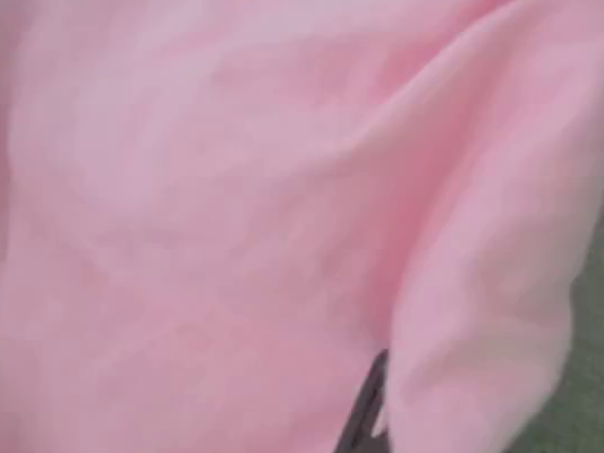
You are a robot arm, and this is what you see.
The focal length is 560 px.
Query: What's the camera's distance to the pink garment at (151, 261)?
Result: Depth: 13.1 centimeters.
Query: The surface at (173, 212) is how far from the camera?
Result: Its depth is about 12.5 centimeters.
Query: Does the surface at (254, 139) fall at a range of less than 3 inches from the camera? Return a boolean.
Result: false
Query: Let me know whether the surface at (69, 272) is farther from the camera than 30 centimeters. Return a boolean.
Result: false
